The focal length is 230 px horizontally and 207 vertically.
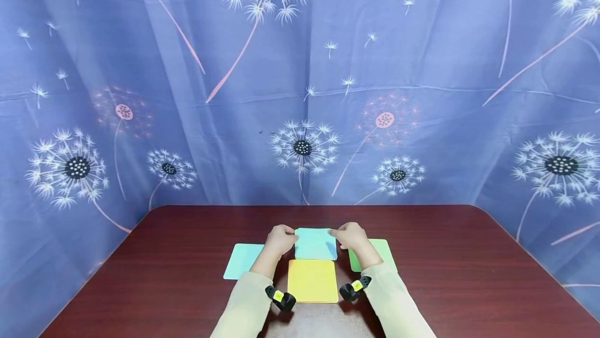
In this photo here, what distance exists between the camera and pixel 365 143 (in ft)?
1.900

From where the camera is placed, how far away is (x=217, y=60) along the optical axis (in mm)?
449

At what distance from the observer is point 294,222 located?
0.644 m

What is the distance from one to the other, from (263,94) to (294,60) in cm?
9.8

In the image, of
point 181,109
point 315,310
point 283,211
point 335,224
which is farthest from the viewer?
point 283,211

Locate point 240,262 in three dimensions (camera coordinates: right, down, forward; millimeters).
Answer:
(-138, 239, 524)

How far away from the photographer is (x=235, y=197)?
2.217 ft

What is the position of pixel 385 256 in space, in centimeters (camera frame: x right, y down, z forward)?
(19.6, 22.4, 52.5)

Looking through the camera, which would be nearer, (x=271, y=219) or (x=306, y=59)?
(x=306, y=59)

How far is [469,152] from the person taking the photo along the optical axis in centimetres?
59.2

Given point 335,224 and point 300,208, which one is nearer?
point 335,224

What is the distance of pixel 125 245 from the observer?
56.7 centimetres

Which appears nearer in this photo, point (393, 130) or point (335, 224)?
point (393, 130)

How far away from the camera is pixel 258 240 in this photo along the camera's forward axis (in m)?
0.585

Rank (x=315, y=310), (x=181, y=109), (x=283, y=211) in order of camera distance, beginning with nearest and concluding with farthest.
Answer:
(x=315, y=310)
(x=181, y=109)
(x=283, y=211)

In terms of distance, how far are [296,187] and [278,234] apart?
0.208 metres

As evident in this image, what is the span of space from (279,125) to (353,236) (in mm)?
322

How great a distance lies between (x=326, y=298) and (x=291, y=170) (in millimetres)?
335

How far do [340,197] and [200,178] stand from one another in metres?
0.404

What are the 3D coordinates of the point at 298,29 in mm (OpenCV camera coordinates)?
(-2, -283, 412)

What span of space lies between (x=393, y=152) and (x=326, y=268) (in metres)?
0.353

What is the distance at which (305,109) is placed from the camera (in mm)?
511

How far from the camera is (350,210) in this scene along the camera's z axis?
2.240 ft
